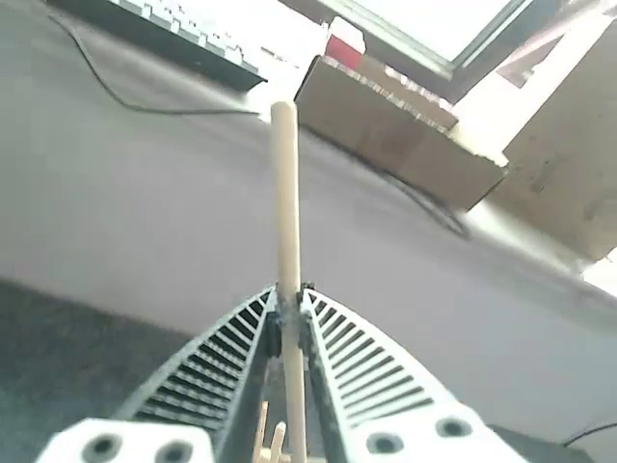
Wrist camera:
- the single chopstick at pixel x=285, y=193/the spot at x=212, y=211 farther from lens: The spot at x=212, y=211.
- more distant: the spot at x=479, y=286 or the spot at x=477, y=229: The spot at x=479, y=286.
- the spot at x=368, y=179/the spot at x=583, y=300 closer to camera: The spot at x=368, y=179.
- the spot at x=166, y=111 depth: 30.7 cm.
